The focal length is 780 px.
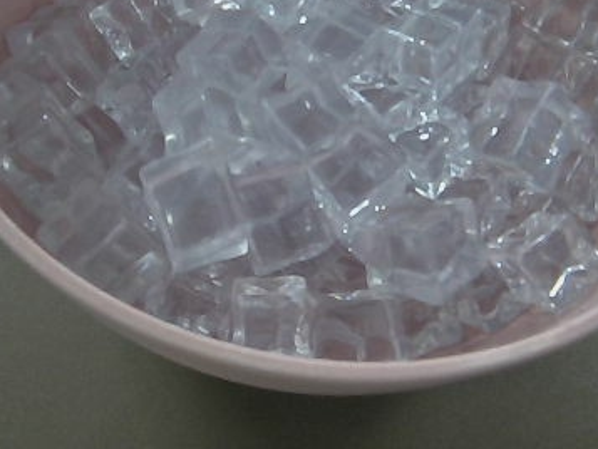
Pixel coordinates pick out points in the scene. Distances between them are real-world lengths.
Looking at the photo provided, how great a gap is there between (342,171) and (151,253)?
0.06 meters

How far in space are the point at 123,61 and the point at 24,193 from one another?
52mm

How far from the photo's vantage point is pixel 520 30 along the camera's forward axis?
240mm

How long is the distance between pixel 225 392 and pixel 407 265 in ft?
0.24

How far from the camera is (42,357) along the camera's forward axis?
0.24m

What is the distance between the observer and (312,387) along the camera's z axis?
161mm

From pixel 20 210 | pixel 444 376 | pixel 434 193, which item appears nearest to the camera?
pixel 444 376

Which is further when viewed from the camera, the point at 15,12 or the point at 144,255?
the point at 15,12

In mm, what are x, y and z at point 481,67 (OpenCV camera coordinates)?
(54, -46, 230)

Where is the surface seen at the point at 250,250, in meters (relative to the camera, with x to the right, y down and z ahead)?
(-0.012, 0.006, 0.194)

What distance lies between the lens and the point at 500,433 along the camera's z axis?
241mm

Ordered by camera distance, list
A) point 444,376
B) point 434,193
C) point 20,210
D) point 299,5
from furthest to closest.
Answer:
point 299,5
point 434,193
point 20,210
point 444,376

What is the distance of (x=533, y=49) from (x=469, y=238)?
7.0 cm

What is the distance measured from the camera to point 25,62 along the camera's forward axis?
0.21 m

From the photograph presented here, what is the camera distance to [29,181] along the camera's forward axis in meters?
0.19

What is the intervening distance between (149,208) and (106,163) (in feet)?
0.07

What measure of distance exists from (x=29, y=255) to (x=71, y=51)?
0.289 feet

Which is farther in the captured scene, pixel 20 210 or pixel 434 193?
pixel 434 193

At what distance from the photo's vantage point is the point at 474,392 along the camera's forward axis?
0.25m

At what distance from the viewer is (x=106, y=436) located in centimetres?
22.7

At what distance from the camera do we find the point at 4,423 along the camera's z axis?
0.23 m

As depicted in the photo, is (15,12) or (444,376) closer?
(444,376)

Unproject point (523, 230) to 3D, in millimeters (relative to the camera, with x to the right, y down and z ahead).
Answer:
(58, 1, 207)
